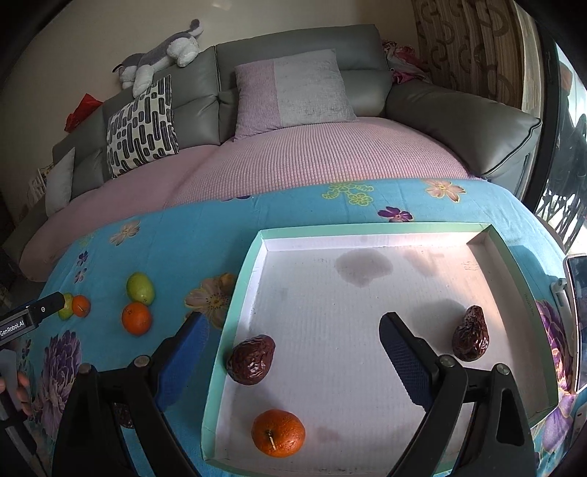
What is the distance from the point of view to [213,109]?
2.651 feet

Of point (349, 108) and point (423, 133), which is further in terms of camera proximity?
point (349, 108)

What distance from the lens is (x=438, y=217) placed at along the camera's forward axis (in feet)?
0.868

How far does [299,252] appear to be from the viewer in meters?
0.258

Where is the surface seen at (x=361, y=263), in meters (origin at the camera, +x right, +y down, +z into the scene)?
(0.074, 0.012, 0.232)

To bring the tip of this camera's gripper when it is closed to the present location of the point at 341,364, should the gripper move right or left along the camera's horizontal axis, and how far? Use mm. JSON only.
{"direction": "right", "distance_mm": 38}

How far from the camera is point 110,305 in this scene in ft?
0.802

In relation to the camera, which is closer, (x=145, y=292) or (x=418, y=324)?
(x=418, y=324)

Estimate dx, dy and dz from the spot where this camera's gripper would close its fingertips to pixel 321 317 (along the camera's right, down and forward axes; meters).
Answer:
(0.025, 0.023, 0.066)

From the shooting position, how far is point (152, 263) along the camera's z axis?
0.292m

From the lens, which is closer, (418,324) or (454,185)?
(418,324)

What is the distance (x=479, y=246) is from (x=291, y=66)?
2.609 feet

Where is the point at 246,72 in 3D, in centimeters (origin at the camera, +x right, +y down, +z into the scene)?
(-17.5, -68.2, 63.8)

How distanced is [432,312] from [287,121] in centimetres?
67.3

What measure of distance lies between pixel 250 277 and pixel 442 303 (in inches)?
7.65

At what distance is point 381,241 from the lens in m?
0.239

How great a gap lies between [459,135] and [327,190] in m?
0.422

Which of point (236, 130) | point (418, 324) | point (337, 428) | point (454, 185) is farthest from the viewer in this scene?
point (236, 130)

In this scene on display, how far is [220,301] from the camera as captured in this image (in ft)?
0.761

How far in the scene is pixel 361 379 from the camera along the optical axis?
14.9cm

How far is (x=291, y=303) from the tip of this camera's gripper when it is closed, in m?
0.083

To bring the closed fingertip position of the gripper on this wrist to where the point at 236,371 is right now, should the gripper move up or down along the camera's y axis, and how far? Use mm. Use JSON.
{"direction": "down", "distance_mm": 49}

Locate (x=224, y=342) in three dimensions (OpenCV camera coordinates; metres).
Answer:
(-0.055, 0.072, 0.164)

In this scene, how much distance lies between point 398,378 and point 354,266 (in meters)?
0.124

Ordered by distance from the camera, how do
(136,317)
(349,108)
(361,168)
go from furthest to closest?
(349,108)
(361,168)
(136,317)

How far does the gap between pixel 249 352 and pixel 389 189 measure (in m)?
0.309

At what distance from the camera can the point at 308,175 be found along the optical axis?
40.9 centimetres
